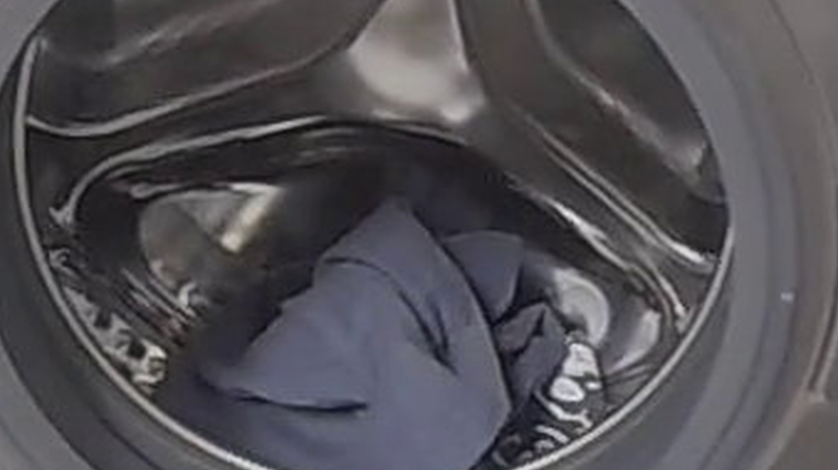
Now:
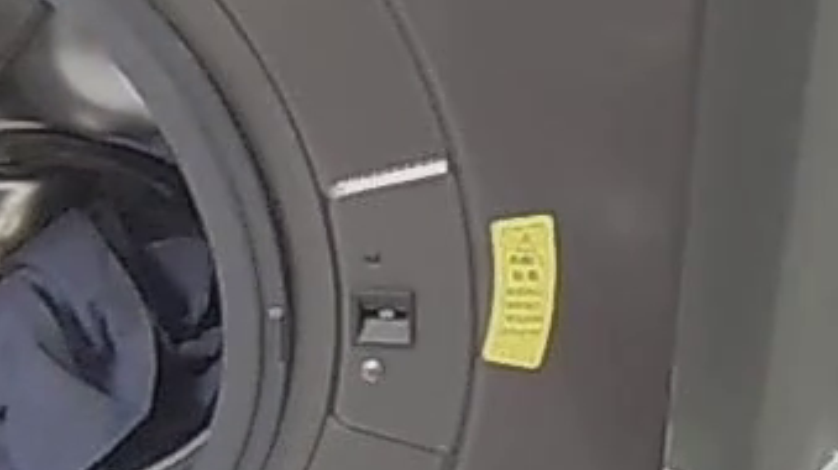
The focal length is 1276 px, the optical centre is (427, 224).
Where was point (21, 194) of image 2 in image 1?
[305, 187]
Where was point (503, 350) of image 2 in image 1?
out of view
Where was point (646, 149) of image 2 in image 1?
out of view
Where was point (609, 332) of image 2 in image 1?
out of view
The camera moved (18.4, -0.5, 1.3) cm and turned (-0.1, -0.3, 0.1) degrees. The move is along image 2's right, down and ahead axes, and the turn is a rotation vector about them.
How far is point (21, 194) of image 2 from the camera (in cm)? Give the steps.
Same point in image 1: (305, 187)
Lens distortion: too large to triangulate
Depth ≈ 78.3 cm
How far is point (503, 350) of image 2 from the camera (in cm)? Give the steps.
Same point in image 1: out of view, so can't triangulate
Depth ≈ 43.1 cm
